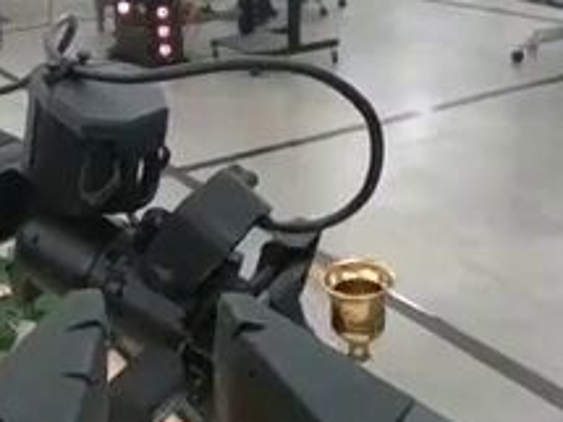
the surface at column 449, row 111 observed depth (m):
4.25
the surface at column 181, row 100 z-depth (m):
4.41
dist the surface at column 161, row 221 to the surface at column 181, row 100 (m):
4.05
camera range to the surface at column 176, row 3 (m):
4.92
the surface at column 161, row 221-to-surface at column 454, row 116 depth gap (m):
3.73
